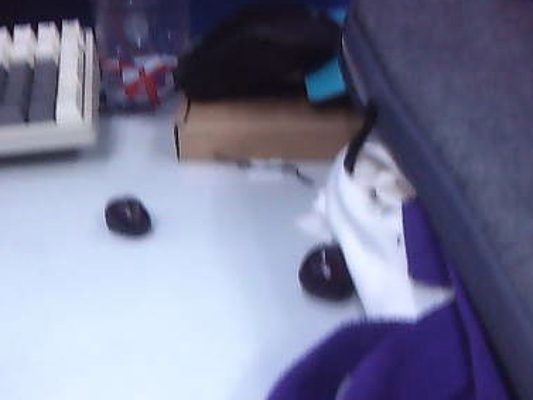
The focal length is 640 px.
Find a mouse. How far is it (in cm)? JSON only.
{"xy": [127, 216], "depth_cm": 38.7}
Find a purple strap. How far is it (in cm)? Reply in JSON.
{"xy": [426, 372], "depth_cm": 24.3}
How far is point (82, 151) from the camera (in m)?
0.491
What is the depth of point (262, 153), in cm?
45.8
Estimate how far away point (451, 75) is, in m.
0.301
